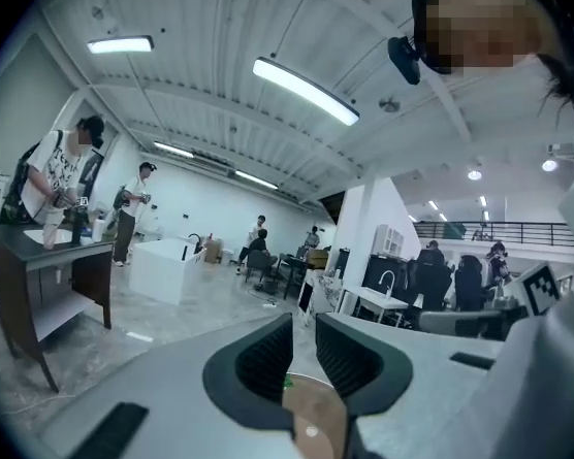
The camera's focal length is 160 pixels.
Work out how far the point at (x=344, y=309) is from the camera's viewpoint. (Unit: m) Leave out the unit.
1.938
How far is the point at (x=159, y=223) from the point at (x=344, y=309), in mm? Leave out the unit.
5068
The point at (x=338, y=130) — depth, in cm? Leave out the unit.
201.1
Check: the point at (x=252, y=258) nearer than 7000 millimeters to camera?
Yes.
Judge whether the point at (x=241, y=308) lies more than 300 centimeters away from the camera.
No.
